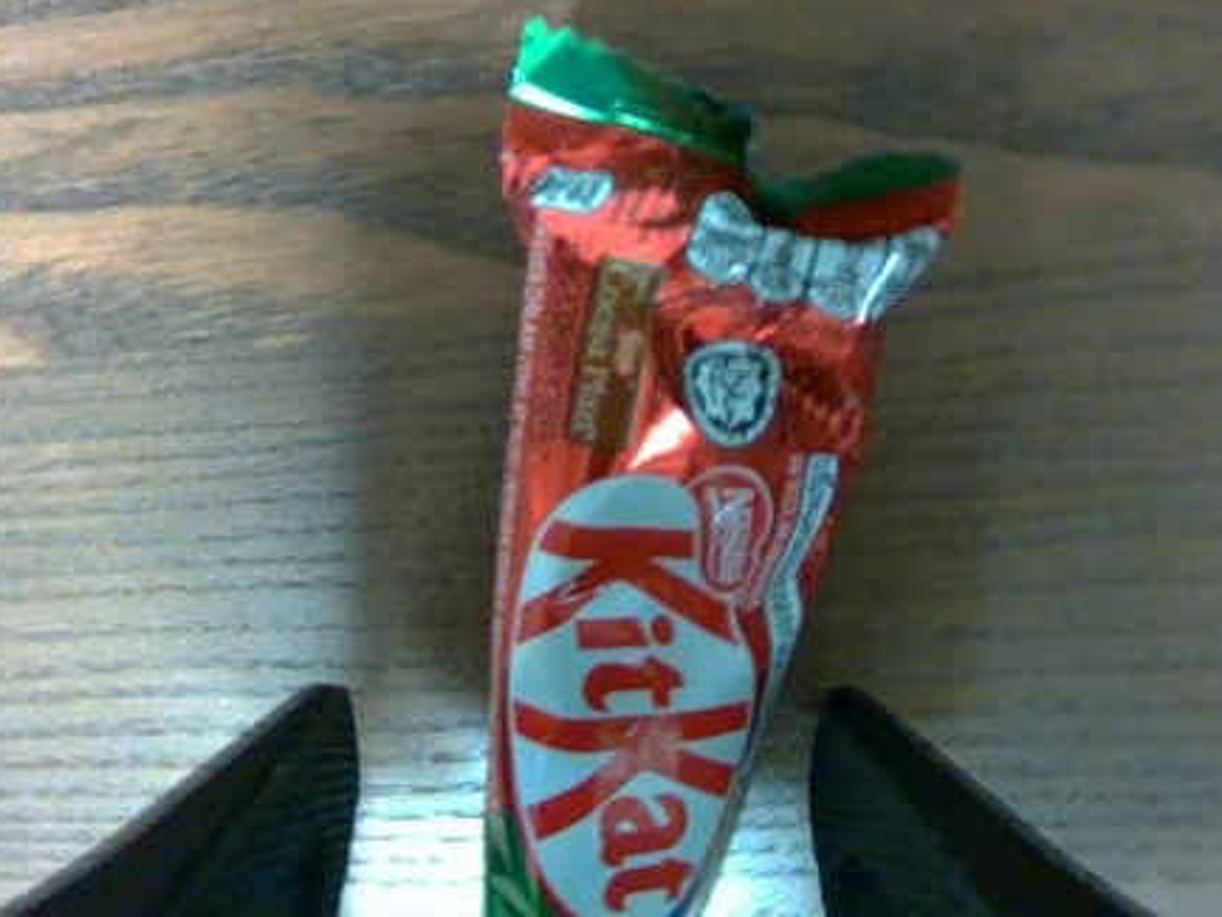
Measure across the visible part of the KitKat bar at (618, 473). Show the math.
True size ≈ 6.6 cm
Endpoints: (488, 852), (742, 113)
Size in pixels = sqrt((742 - 488)^2 + (852 - 113)^2) = 781 px
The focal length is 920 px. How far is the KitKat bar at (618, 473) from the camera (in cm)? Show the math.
Depth = focal length * true size / size in pixels = 920 * 6.6 / 781 = 7.8 cm
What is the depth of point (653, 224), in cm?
7.2
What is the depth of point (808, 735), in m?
0.10
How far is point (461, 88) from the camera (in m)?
0.09
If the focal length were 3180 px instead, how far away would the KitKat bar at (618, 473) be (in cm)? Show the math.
Depth = focal length * true size / size in pixels = 3180 * 6.6 / 781 = 26.9 cm
